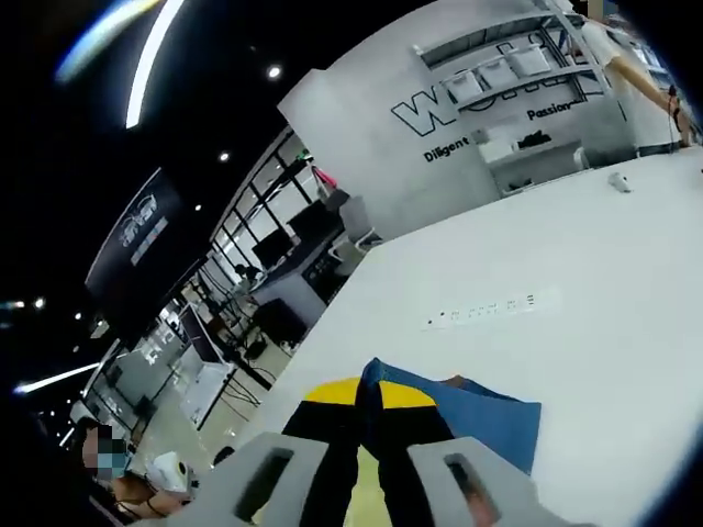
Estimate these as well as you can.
Quick one: depth of pixel [517, 295] in m? Tell me briefly.
Its depth is about 0.40 m.
Camera distance of pixel [444, 214] in m? Tell me briefly.
1.09 m or so.
Pick the nearer of pixel [531, 184] and pixel [410, 299]. Tell me briefly.
I'd say pixel [410, 299].
Compute the depth of pixel [292, 85] in camera coordinates. (Unit: m) Tell me briefly.
That's 2.18 m.
